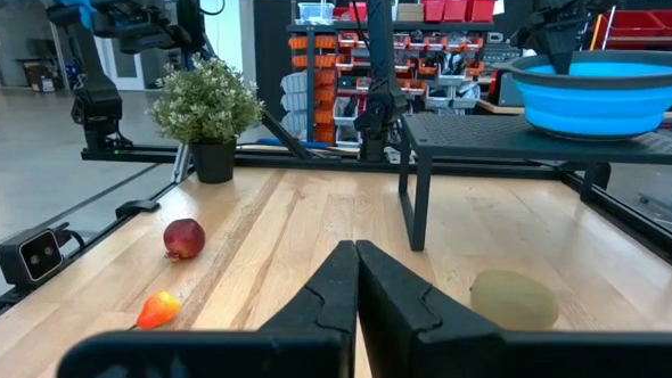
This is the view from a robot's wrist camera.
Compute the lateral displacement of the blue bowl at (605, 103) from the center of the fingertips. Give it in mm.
303 mm right
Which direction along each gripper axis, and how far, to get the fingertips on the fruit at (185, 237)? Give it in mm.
164 mm left / 143 mm down / 282 mm forward
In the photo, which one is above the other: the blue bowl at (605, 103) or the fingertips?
the blue bowl at (605, 103)
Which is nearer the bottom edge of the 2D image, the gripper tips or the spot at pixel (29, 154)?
the gripper tips
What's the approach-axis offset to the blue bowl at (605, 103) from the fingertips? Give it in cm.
31.1 cm
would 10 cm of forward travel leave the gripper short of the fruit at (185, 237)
yep
